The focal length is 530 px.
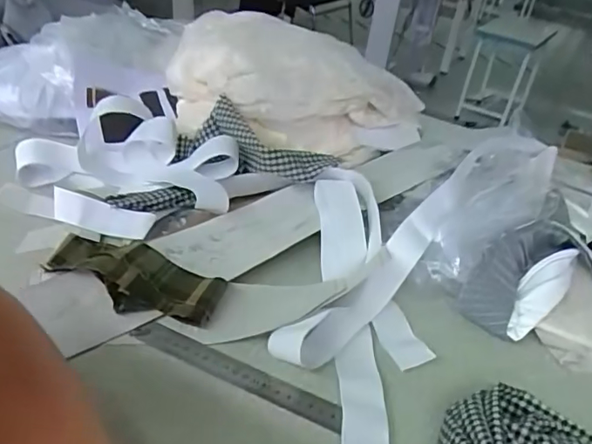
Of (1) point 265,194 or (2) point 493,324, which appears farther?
(1) point 265,194

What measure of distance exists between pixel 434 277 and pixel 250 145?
0.823ft

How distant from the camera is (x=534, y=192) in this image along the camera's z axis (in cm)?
62.3

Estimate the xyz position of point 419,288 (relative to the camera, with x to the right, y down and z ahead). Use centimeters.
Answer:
(12.6, 6.8, 53.4)

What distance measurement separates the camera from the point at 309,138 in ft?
2.31

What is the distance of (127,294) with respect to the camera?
1.561ft

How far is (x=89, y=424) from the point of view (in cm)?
29.3

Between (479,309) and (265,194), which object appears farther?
(265,194)

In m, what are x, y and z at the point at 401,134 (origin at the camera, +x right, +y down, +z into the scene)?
(0.149, -0.123, 0.760)

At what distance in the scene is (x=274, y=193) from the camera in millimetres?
629

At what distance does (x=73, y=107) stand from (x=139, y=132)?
11.8 cm

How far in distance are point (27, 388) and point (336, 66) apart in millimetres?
560

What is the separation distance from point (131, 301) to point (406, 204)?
0.34 m

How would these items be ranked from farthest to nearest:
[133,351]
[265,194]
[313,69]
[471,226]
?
[313,69], [265,194], [471,226], [133,351]

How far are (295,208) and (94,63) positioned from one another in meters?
0.40

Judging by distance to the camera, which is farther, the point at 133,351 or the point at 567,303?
the point at 567,303

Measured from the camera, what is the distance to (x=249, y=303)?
0.53 metres

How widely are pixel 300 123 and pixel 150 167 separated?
0.645 feet

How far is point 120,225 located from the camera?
0.58 metres

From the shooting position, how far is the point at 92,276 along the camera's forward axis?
0.49 meters

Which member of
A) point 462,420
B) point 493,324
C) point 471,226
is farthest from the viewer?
point 471,226

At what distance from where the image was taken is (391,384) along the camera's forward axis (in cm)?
45.6

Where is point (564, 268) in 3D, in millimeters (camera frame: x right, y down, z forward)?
(277, 48, 543)
